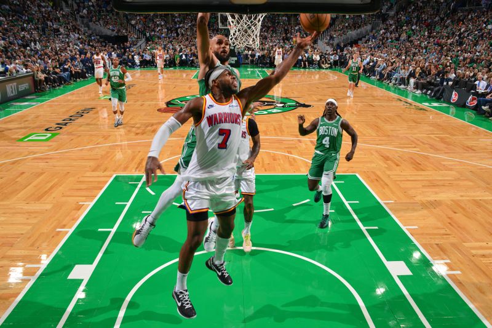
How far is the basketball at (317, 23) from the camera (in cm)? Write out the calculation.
Endpoints: (299, 20), (330, 20)
True size ≈ 28.1 cm
Apparent size = 330 - 299 = 31 px
Focal length ≈ 410 px
Distance = focal length * true size / apparent size = 410 * 28.1 / 31 = 371.6 cm
